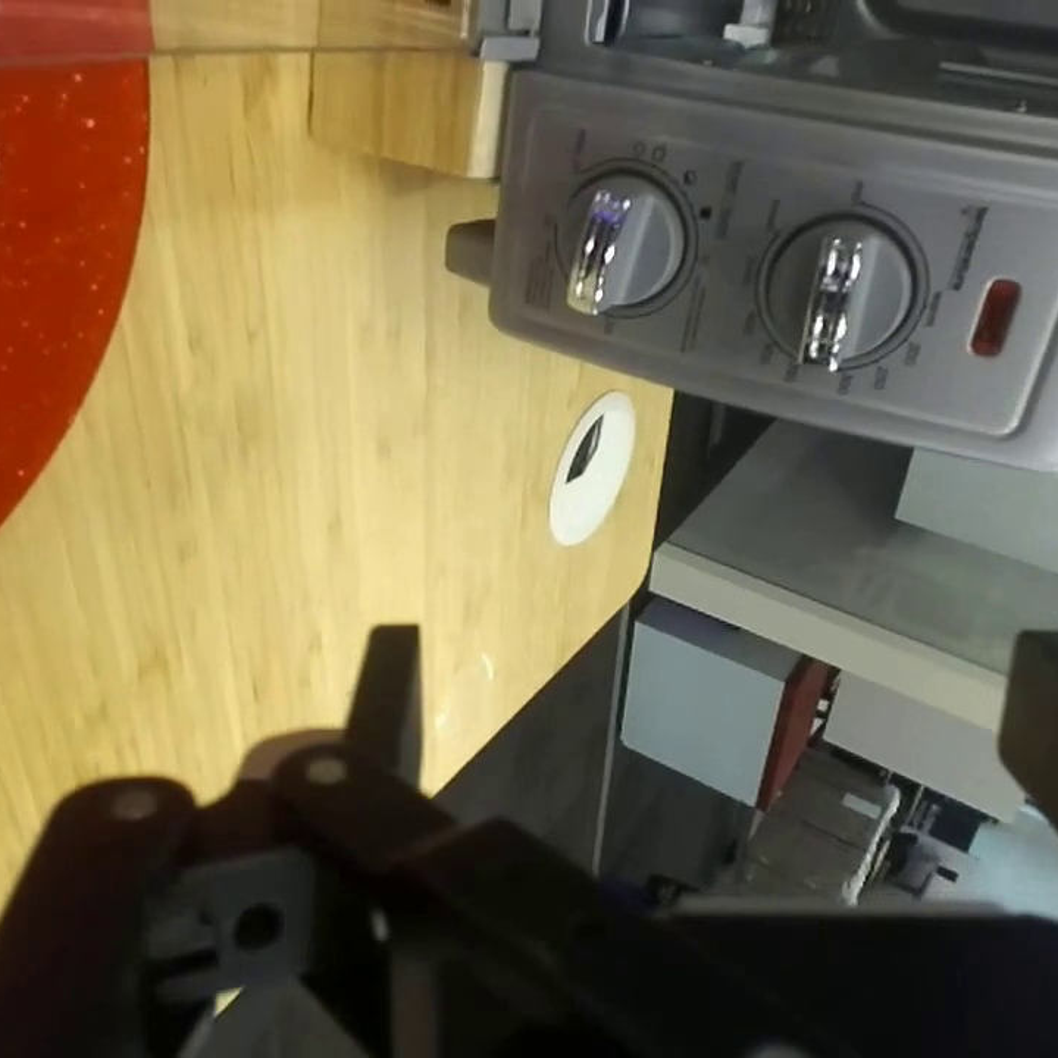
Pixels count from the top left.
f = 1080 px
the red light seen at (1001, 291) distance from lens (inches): 10.5
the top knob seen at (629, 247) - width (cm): 3.0
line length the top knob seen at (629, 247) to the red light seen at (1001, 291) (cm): 9.4
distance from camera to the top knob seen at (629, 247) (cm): 29.1
